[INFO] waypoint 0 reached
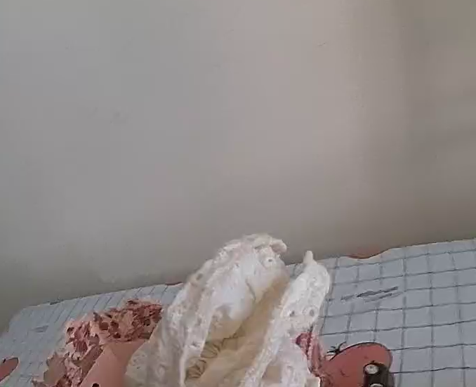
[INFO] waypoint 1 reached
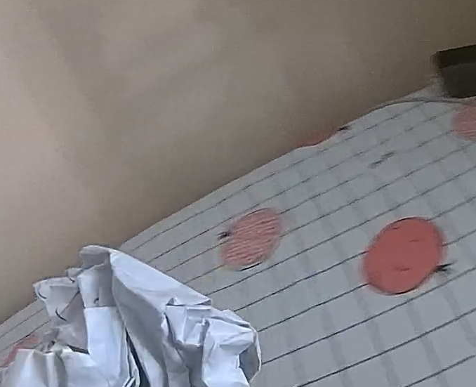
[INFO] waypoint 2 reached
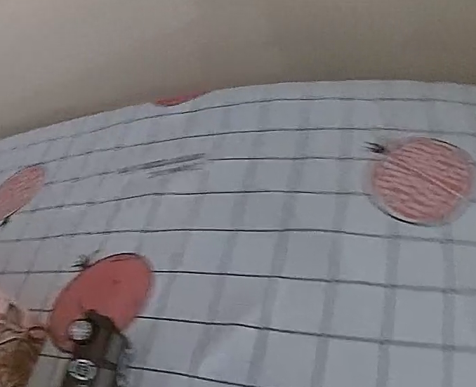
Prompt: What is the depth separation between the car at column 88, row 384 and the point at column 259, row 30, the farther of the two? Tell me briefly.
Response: 8.2 inches farther.

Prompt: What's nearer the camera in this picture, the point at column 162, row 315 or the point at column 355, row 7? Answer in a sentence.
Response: The point at column 162, row 315 is in front.

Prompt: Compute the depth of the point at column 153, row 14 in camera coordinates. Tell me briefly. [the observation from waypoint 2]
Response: Roughly 15.0 inches.

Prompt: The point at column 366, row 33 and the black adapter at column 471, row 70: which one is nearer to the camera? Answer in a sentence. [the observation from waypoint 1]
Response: Pretty sure it's the black adapter at column 471, row 70.

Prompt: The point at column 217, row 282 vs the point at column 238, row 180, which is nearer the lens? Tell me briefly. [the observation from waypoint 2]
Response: Looks like the point at column 217, row 282.

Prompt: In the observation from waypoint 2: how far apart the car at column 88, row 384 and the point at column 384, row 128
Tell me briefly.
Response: About 9.2 inches.

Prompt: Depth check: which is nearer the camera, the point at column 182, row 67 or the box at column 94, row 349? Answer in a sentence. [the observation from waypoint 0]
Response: The box at column 94, row 349 is closest.

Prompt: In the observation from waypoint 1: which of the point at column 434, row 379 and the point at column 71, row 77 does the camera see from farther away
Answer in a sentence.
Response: The point at column 71, row 77, it's more distant.

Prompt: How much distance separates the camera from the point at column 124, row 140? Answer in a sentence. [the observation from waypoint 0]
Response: It's 26.0 inches away.

